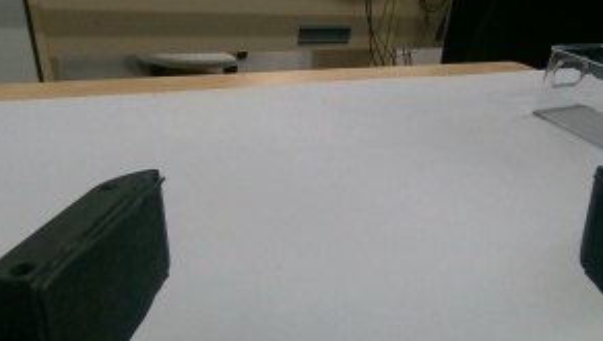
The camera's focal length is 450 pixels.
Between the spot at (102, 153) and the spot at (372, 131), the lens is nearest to the spot at (102, 153).
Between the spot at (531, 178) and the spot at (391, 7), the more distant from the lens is the spot at (391, 7).
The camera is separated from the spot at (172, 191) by 286 mm.
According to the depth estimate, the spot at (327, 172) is 323 mm from the camera.
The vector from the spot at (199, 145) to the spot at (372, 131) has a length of 149 mm.
